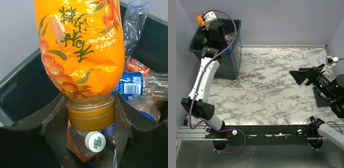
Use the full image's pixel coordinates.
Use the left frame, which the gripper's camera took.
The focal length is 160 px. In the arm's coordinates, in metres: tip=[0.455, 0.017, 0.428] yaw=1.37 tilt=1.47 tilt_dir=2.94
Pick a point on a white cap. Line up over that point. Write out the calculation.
White cap: at (95, 141)
Going straight down, the gripper lands at: (92, 94)
Error right in the picture ≈ 0.004 m
Error up in the picture ≈ -0.019 m
Picture right, in the arm's axes = (cos(yaw), sin(yaw)) = (cos(1.37), sin(1.37)) = (0.199, 0.980)
Picture up, in the arm's axes = (-sin(yaw), cos(yaw)) = (-0.980, 0.199)
Move = error right × picture right + error up × picture up = 0.004 × (0.199, 0.980) + (-0.019) × (-0.980, 0.199) = (0.019, 0.000) m
New position = tip + move = (0.455, 0.017) + (0.019, 0.000) = (0.474, 0.017) m
Distance to move = √(0.019² + 0.000²) = 0.019 m
Lined up before moving (within 0.02 m)? 0.019 < 0.02, so yes
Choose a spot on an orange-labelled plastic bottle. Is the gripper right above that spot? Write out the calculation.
Orange-labelled plastic bottle: at (80, 45)
Going straight down, the gripper lands at: (92, 94)
Error right in the picture ≈ -0.007 m
Error up in the picture ≈ 0.007 m
Picture right, in the arm's axes = (cos(yaw), sin(yaw)) = (cos(1.37), sin(1.37)) = (0.199, 0.980)
Picture up, in the arm's axes = (-sin(yaw), cos(yaw)) = (-0.980, 0.199)
Move = error right × picture right + error up × picture up = -0.007 × (0.199, 0.980) + 0.007 × (-0.980, 0.199) = (-0.008, -0.005) m
New position = tip + move = (0.455, 0.017) + (-0.008, -0.005) = (0.447, 0.012) m
Distance to move = √((-0.008)² + (-0.005)²) = 0.009 m
Lined up (within 0.02 m)? 0.009 < 0.02, so yes
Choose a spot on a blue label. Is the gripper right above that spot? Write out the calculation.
Blue label: at (131, 84)
Going straight down, the gripper lands at: (92, 94)
Error right in the picture ≈ 0.076 m
Error up in the picture ≈ 0.091 m
Picture right, in the arm's axes = (cos(yaw), sin(yaw)) = (cos(1.37), sin(1.37)) = (0.199, 0.980)
Picture up, in the arm's axes = (-sin(yaw), cos(yaw)) = (-0.980, 0.199)
Move = error right × picture right + error up × picture up = 0.076 × (0.199, 0.980) + 0.091 × (-0.980, 0.199) = (-0.074, 0.093) m
New position = tip + move = (0.455, 0.017) + (-0.074, 0.093) = (0.381, 0.110) m
Distance to move = √((-0.074)² + 0.093²) = 0.119 m
Lined up (within 0.02 m)? 0.119 ≥ 0.02, so no
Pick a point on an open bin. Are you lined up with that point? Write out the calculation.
Open bin: at (11, 93)
Going straight down, the gripper lands at: (92, 94)
Error right in the picture ≈ -0.128 m
Error up in the picture ≈ 0.043 m
Picture right, in the arm's axes = (cos(yaw), sin(yaw)) = (cos(1.37), sin(1.37)) = (0.199, 0.980)
Picture up, in the arm's axes = (-sin(yaw), cos(yaw)) = (-0.980, 0.199)
Move = error right × picture right + error up × picture up = -0.128 × (0.199, 0.980) + 0.043 × (-0.980, 0.199) = (-0.068, -0.117) m
New position = tip + move = (0.455, 0.017) + (-0.068, -0.117) = (0.387, -0.100) m
Distance to move = √((-0.068)² + (-0.117)²) = 0.135 m
Lined up (within 0.02 m)? 0.135 ≥ 0.02, so no
